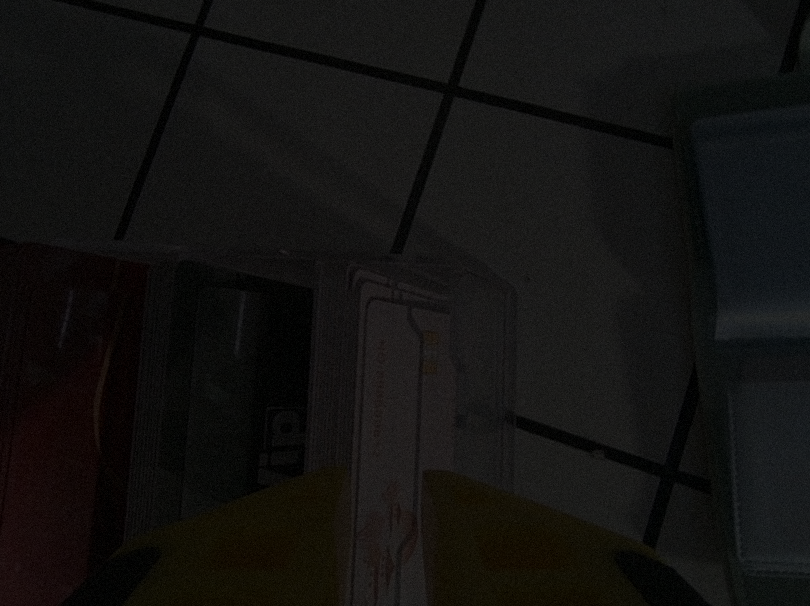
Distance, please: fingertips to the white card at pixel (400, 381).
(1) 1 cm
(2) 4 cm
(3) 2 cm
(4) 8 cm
(2) 4 cm
